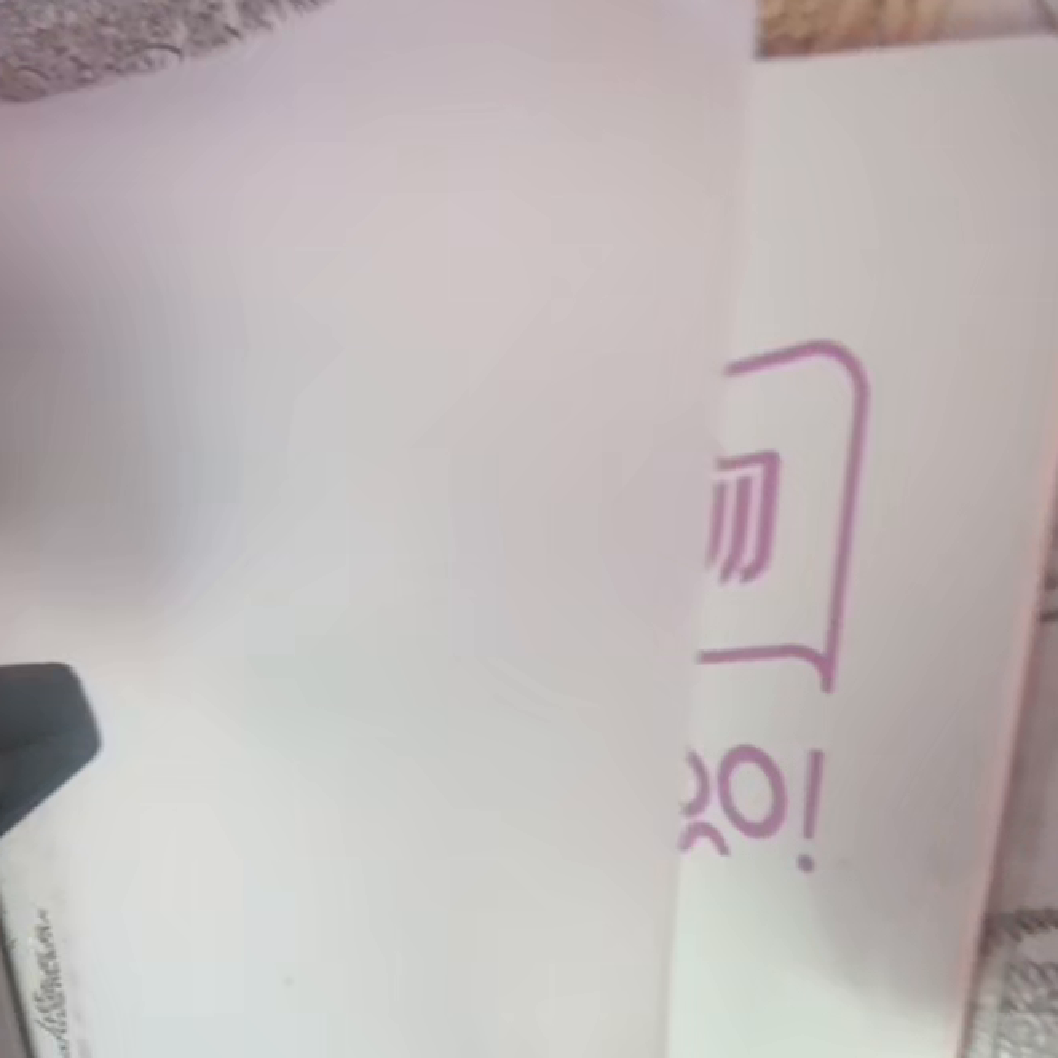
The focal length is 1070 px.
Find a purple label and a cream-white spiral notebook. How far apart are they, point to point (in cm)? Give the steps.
Purple label: pixel (784, 517), depth ≈ 11.5 cm
Cream-white spiral notebook: pixel (1007, 399), depth ≈ 10.0 cm
Offset across the image ≈ 1.9 cm
Depth offset = 11.5 - 10.0 = 1.5 cm
Total distance = √(offset across the image² + depth offset²) = √(1.9² + 1.5²) = 2.4 cm
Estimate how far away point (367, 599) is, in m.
0.156
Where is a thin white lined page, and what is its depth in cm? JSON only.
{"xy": [347, 484], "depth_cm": 15.4}
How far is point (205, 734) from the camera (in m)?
0.188
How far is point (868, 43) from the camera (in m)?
0.101
